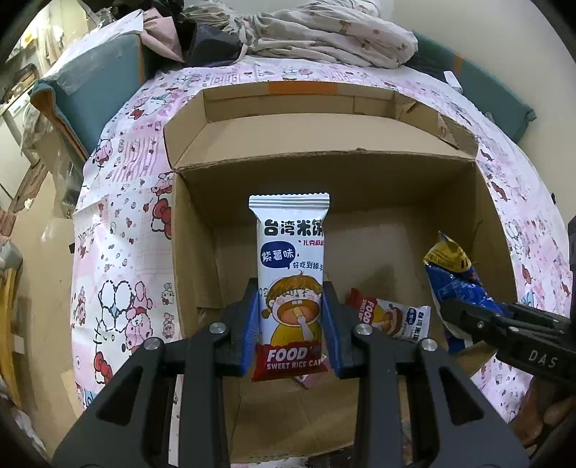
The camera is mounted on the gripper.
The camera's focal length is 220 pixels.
The white rice cake packet seen at column 290, row 274 lies at roughly 108 mm from the camera.
Out of the pink cartoon-print bedspread seen at column 119, row 223 and the open cardboard box seen at column 194, row 230, the one further from the camera is the pink cartoon-print bedspread.
In this photo, of the spot at column 265, row 371 and the spot at column 367, row 108, the more distant one is the spot at column 367, row 108.
Looking at the spot at column 133, row 232 and the spot at column 357, row 113, what sits nearer the lens is the spot at column 133, row 232.
From the lens, the spot at column 197, row 286 is about 130 mm away.
